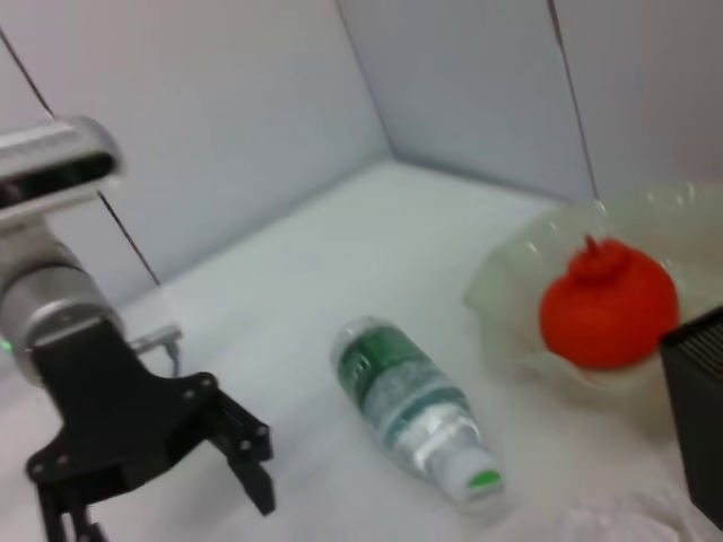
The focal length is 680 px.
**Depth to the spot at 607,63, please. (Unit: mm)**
About 515 mm.

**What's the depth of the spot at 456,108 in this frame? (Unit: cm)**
Around 74.4 cm.

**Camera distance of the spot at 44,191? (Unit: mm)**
It's 338 mm away.

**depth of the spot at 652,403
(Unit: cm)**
Close to 41.3 cm.

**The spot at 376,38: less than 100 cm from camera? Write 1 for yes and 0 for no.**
1

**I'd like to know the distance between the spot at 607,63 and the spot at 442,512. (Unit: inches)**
Roughly 13.6 in.

